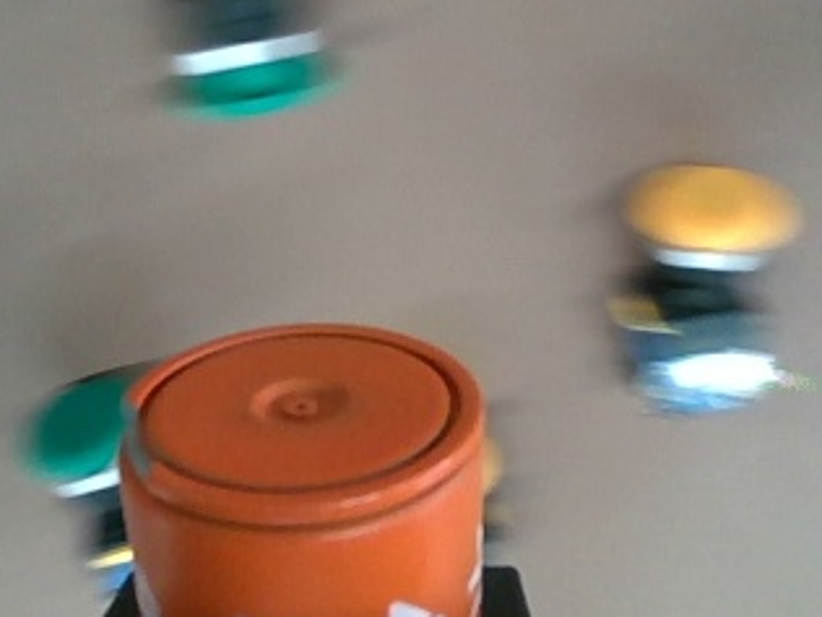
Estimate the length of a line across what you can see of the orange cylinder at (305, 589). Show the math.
Real span ≈ 4.1 cm
Edge pixels: (139, 589), (479, 589)
Apparent span = 479 - 139 = 340 px
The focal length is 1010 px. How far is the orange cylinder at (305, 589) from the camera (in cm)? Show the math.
Distance = focal length · real span / apparent span = 1010 · 4.1 / 340 = 12.2 cm
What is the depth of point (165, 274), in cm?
30.0
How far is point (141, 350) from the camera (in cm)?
31.3
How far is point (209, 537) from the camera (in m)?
0.108
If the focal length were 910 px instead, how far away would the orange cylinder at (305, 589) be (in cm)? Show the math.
Distance = focal length · real span / apparent span = 910 · 4.1 / 340 = 11.0 cm
